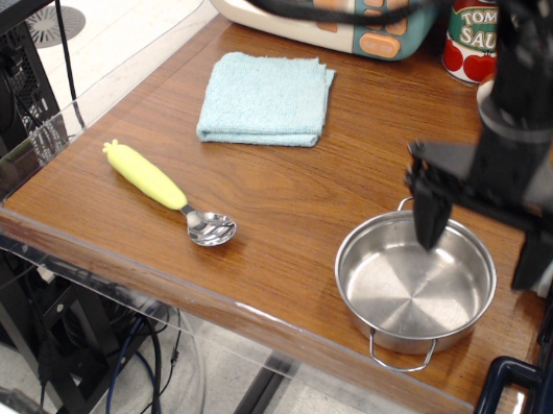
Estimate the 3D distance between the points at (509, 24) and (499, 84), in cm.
2.6
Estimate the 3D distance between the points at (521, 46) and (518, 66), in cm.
0.8
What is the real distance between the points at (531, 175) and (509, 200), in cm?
2.0
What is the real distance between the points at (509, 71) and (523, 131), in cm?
2.8
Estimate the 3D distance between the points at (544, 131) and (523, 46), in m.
0.040
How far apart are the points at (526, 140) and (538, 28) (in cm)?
4.9
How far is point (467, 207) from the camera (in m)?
0.346
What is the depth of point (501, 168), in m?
0.308
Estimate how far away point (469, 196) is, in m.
0.341
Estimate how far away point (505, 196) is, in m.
0.317
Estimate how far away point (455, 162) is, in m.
0.333
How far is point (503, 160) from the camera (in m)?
0.304
